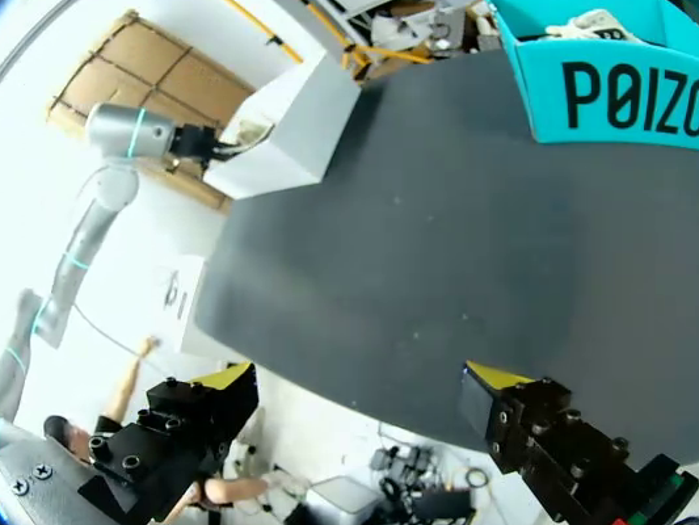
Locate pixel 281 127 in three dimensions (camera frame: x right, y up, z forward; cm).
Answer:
(-12.2, 23.9, 44.4)

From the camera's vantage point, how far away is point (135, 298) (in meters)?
1.167

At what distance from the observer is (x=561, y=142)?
26.1 cm

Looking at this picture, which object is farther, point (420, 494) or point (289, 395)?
point (289, 395)

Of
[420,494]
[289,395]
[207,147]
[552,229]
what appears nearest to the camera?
[552,229]

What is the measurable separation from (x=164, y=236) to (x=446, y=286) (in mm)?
1496

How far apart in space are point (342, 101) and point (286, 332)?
1.629 ft

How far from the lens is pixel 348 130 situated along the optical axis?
55.0 cm

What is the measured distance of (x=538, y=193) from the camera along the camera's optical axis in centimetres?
26.9

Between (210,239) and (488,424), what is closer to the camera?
(488,424)

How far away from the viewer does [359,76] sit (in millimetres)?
1981

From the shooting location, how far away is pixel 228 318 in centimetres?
57.4

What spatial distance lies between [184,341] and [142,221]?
68.8 centimetres

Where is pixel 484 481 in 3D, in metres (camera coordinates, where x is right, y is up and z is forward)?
(0.432, -0.709, 0.612)

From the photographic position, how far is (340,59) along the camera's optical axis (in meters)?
1.851

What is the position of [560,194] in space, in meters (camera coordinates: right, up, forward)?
(0.246, 0.082, 0.250)

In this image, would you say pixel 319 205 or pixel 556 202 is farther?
pixel 319 205

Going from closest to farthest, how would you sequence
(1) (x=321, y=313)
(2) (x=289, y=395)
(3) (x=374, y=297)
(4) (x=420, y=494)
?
(3) (x=374, y=297), (1) (x=321, y=313), (4) (x=420, y=494), (2) (x=289, y=395)

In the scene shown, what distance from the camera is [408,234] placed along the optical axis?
14.38 inches

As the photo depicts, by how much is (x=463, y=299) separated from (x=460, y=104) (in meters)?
0.335

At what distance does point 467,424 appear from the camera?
233mm

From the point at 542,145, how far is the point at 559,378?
290mm

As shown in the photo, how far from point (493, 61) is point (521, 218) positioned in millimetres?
368
